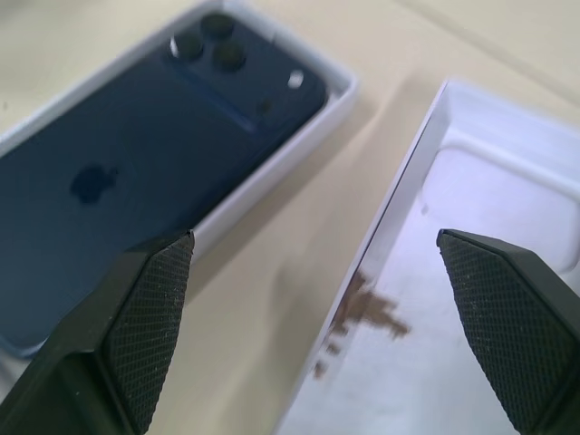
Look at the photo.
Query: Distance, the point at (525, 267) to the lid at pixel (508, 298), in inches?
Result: 0.3
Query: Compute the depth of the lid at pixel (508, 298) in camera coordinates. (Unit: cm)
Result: 7.2
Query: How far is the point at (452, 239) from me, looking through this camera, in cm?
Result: 9.5
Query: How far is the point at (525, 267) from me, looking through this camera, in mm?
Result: 71
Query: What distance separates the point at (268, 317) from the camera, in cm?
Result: 14.6
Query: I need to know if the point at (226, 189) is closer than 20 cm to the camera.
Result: Yes.
